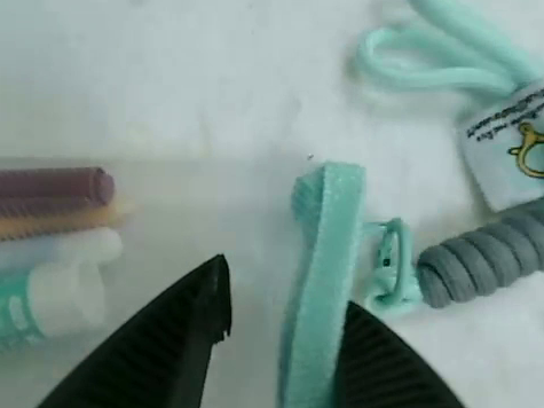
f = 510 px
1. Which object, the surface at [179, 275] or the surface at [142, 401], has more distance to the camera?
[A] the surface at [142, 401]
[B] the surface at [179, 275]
B
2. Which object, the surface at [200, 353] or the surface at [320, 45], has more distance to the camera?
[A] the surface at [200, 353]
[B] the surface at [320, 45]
B
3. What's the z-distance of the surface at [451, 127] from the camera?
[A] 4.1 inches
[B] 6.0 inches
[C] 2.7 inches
B
